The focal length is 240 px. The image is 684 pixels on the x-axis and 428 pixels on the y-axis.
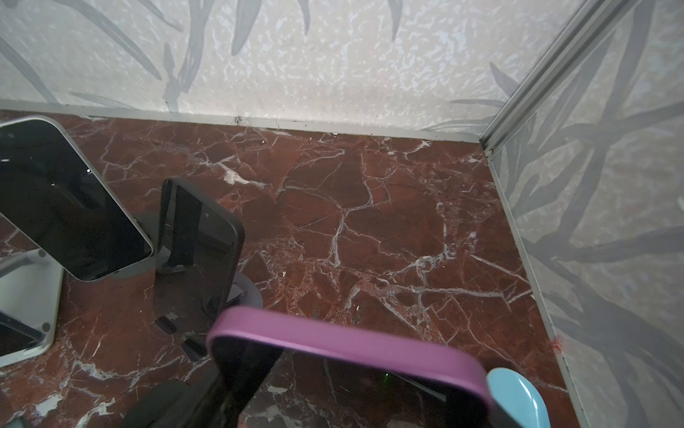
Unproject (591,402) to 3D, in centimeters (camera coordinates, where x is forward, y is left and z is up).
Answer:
(30.6, -32.9, -22.2)

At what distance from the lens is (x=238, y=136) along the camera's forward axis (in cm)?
40.6

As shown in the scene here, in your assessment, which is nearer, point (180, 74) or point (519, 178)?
point (180, 74)

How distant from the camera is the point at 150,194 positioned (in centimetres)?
34.6

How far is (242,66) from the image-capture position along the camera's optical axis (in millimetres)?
378

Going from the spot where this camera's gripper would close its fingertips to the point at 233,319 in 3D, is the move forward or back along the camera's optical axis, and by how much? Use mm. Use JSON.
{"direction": "back", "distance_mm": 37}

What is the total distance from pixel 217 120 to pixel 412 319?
1.448ft

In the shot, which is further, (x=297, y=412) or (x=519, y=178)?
(x=519, y=178)

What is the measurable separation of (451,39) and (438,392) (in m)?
0.422

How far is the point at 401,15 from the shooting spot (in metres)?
0.322

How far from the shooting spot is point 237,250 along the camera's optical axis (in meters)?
0.164

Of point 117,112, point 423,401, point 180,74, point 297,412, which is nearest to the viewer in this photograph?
point 423,401

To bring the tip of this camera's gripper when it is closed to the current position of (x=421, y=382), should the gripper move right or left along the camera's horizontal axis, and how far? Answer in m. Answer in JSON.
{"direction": "right", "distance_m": 0.028}

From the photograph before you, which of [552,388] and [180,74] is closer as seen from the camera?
[552,388]

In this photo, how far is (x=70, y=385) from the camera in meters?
0.245

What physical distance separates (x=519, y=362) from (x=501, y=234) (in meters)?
0.162

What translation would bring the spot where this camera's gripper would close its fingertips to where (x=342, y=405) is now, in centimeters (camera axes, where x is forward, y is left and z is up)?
(15.8, -0.9, -13.5)

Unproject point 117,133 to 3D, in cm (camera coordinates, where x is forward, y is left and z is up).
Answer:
(38.8, 35.0, 12.5)

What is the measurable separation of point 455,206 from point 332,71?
281mm

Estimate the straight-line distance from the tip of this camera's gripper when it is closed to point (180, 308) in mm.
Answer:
180

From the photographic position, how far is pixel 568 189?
34.9 centimetres

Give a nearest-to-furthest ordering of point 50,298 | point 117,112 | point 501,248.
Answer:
1. point 50,298
2. point 501,248
3. point 117,112

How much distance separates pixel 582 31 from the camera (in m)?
0.309

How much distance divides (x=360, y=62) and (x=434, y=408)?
40.9 centimetres

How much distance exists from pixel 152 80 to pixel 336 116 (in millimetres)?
312

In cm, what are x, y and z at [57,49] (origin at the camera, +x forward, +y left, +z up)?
(35.6, 41.0, 23.0)

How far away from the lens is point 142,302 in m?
0.283
